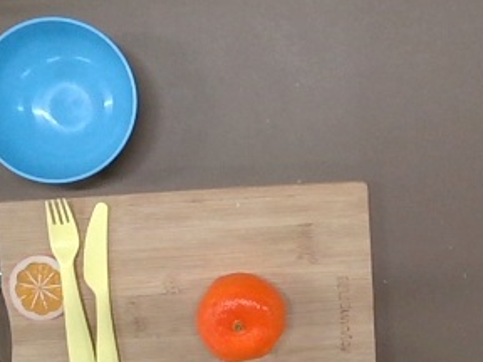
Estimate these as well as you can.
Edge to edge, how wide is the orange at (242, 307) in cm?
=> 7.0cm.
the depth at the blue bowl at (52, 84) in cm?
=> 55.8cm.
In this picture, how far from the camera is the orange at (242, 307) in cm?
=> 52.0cm.
